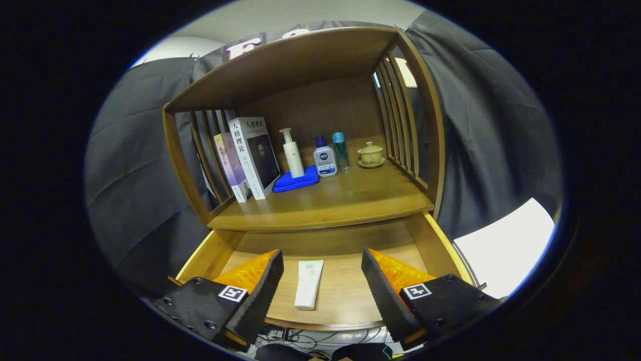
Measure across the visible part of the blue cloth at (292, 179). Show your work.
Actual size ~ 13.1 cm
Edges: (274, 185), (317, 173)
Apparent size = sqrt((317 - 274)**2 + (185 - 173)**2) = 45 px
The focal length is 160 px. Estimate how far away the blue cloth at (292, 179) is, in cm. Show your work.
Depth = focal length * actual size / apparent size = 160 * 13.1 / 45 = 46.6 cm
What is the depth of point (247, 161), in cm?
39.9
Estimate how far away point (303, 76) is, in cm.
38.5
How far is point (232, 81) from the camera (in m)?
0.27
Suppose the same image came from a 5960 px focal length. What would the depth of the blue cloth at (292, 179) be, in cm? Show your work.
Depth = focal length * actual size / apparent size = 5960 * 13.1 / 45 = 1735.0 cm
